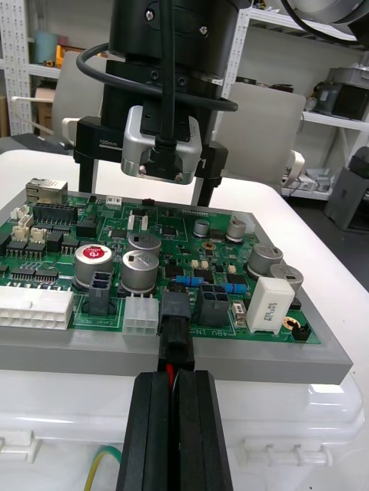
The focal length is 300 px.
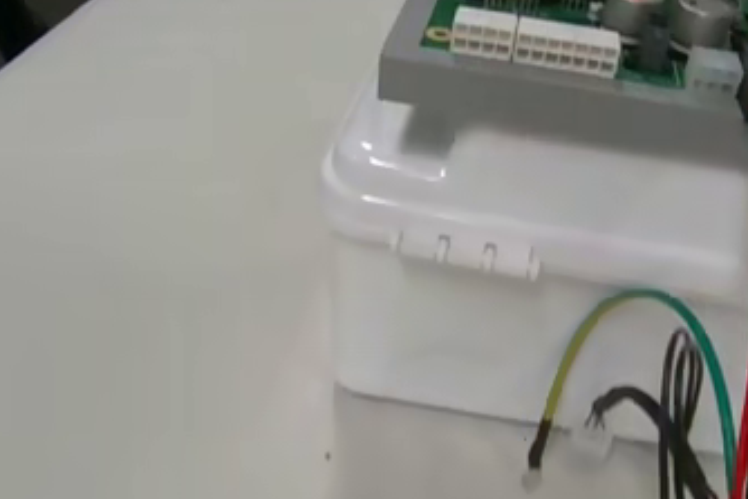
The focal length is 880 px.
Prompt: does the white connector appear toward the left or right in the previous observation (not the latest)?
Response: Left

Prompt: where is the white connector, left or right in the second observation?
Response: Right

